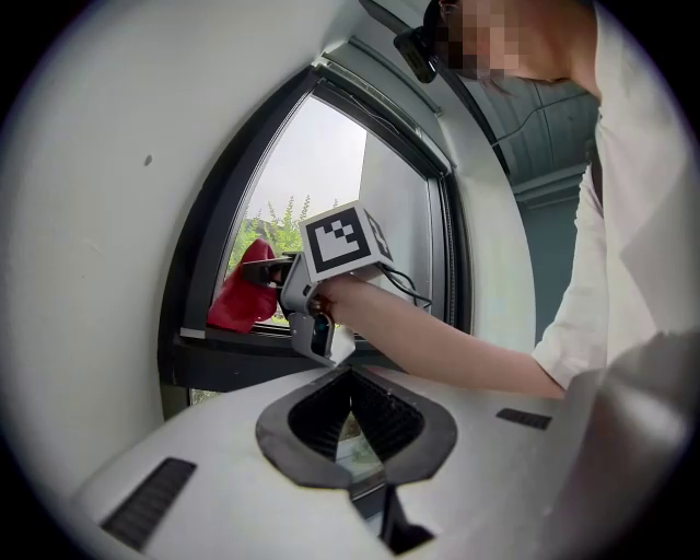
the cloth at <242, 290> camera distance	20.4 cm
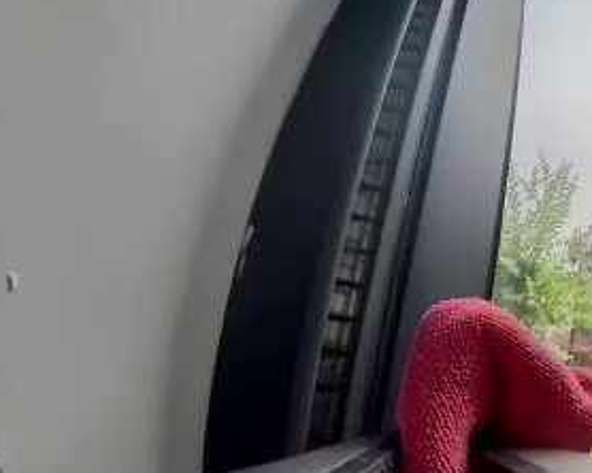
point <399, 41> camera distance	15.2 cm
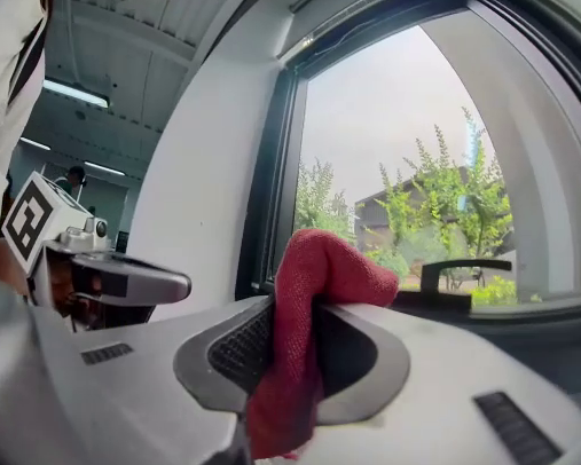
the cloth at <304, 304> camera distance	9.5 cm
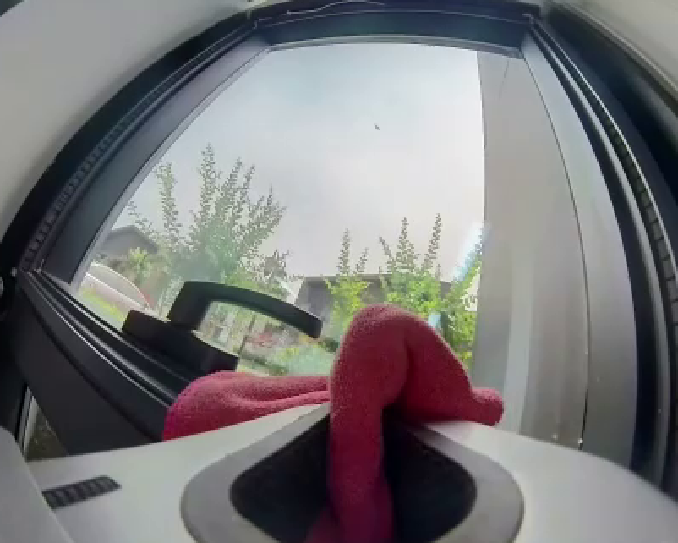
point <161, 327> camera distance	17.6 cm
